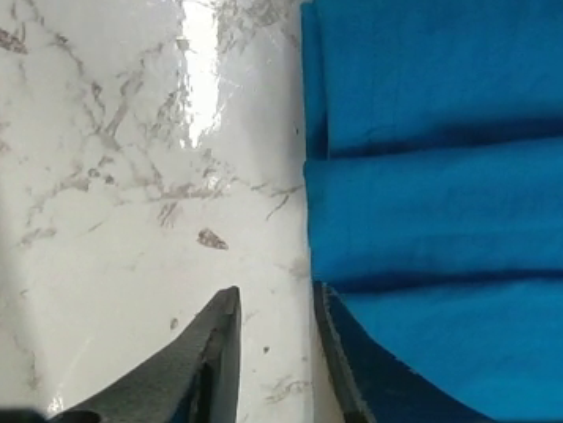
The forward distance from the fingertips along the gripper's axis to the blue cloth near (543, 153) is 1.7 inches.
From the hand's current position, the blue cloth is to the right.
